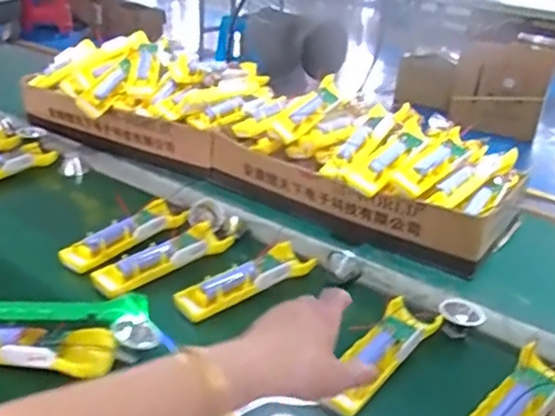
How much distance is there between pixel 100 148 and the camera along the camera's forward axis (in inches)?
38.12

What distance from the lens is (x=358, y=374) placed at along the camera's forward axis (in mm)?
416

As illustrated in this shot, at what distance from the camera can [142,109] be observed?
0.917 meters

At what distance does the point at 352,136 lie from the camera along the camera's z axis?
2.596ft

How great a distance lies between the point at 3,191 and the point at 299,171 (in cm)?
43.4

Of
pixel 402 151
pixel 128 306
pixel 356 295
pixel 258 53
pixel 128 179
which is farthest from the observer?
pixel 258 53

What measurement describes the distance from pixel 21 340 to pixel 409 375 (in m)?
0.352

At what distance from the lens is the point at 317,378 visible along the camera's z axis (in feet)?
1.292

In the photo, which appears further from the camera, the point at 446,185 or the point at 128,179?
the point at 128,179

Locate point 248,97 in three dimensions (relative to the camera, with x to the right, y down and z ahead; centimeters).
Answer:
(-4.5, -17.2, 93.3)

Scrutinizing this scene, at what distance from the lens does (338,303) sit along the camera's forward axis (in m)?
0.450

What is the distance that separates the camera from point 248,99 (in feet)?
3.044

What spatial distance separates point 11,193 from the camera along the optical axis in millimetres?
891

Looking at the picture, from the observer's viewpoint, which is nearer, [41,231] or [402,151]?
[402,151]

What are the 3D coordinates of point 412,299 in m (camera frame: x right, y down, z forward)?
(0.148, 0.100, 0.661)

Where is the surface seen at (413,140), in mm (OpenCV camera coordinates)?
(179, -89, 789)

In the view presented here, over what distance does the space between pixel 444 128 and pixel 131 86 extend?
46.9cm

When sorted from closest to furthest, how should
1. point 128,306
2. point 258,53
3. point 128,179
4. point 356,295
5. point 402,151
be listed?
point 128,306 < point 356,295 < point 402,151 < point 128,179 < point 258,53

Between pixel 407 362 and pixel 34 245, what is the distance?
0.650m

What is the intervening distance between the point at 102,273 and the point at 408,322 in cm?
32.7

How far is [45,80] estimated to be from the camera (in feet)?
3.244

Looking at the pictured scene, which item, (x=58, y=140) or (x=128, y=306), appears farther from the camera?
(x=58, y=140)

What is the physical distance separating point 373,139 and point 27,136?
55.3 cm
